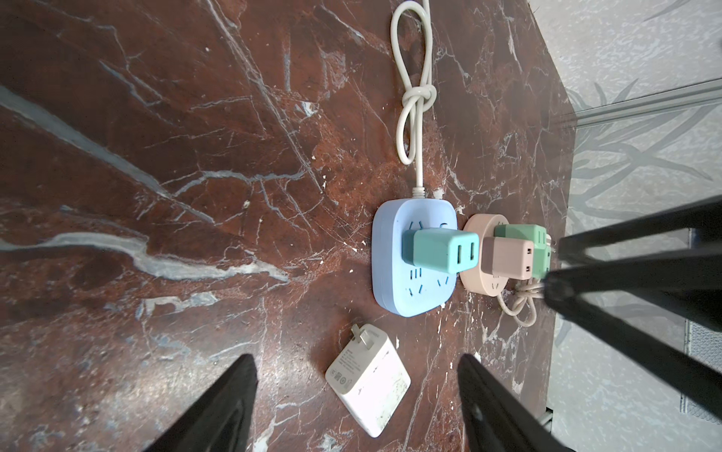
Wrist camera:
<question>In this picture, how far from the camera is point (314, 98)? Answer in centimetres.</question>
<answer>18.9 centimetres</answer>
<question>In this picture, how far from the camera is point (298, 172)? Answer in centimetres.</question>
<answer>18.3 centimetres</answer>
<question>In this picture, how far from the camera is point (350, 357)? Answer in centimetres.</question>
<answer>20.5 centimetres</answer>
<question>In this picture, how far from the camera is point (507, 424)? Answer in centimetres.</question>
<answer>6.5 centimetres</answer>
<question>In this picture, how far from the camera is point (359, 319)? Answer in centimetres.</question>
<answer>22.5 centimetres</answer>
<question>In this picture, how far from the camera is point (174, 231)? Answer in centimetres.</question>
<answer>13.9 centimetres</answer>
